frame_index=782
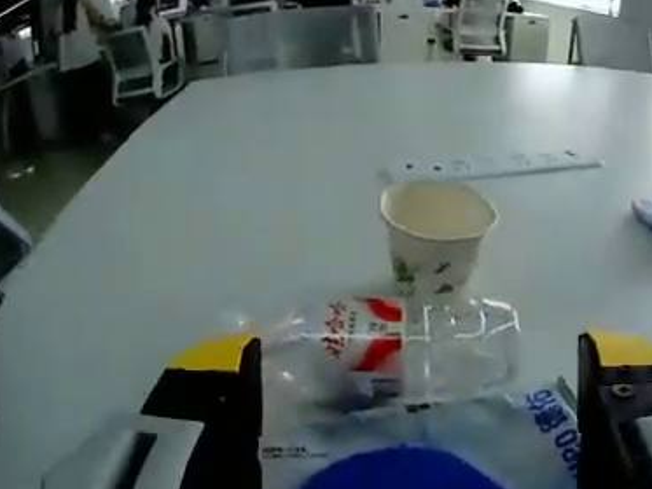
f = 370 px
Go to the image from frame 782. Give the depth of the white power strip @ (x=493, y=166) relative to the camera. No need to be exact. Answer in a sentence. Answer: The photo places the white power strip @ (x=493, y=166) at a depth of 40 centimetres.
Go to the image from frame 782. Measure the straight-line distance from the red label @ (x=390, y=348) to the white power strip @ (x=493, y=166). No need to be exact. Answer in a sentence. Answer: The white power strip @ (x=493, y=166) lies at a distance from the red label @ (x=390, y=348) of about 32 centimetres.
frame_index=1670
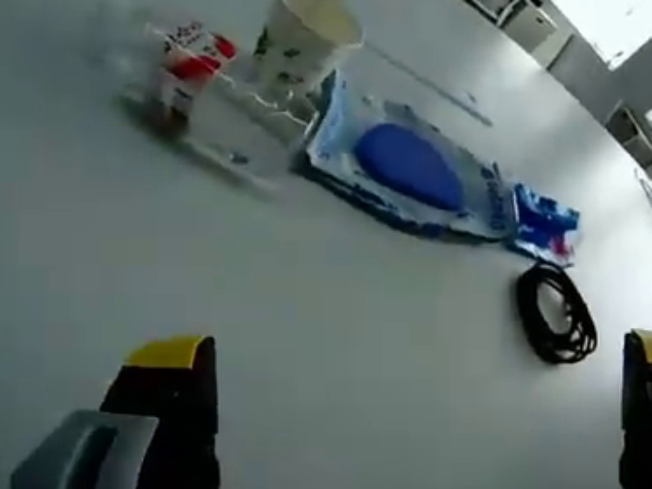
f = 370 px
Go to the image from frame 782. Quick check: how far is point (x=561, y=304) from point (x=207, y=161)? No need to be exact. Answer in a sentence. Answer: distance from point (x=561, y=304) to point (x=207, y=161) is roughly 46 centimetres
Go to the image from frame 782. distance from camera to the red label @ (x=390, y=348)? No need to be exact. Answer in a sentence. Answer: Along the camera's viewing axis, the red label @ (x=390, y=348) is 18 centimetres out.
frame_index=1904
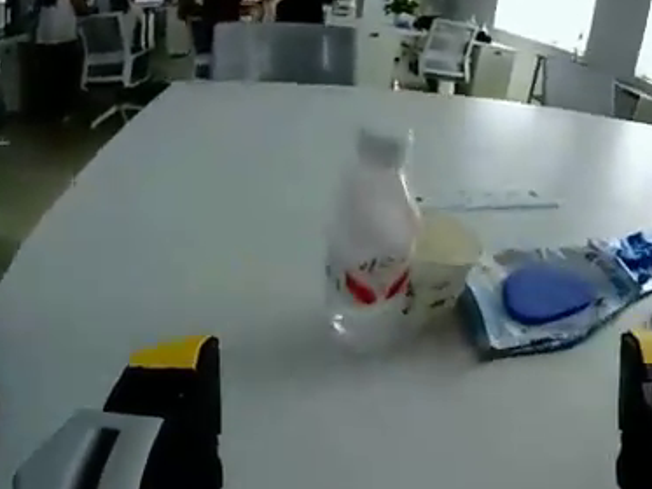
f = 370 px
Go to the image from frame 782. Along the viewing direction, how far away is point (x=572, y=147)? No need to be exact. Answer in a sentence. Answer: The distance from the camera to point (x=572, y=147) is 42 centimetres.
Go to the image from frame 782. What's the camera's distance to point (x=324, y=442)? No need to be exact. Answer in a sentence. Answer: The camera sees point (x=324, y=442) at a depth of 18 centimetres.
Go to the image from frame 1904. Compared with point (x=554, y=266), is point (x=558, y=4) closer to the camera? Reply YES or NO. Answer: NO
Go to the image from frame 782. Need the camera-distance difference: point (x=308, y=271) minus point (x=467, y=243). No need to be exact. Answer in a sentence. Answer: Seen from the camera, point (x=308, y=271) lies further off than point (x=467, y=243) by about 11 centimetres.
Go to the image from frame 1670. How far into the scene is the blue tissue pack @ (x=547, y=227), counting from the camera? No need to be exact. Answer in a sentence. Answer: The blue tissue pack @ (x=547, y=227) has a depth from the camera of 36 centimetres.
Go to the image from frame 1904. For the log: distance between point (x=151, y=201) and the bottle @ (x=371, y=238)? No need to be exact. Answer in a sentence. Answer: In the real scene, point (x=151, y=201) and the bottle @ (x=371, y=238) are separated by 33 centimetres, point to point.
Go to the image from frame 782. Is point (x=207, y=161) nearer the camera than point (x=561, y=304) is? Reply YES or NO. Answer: NO
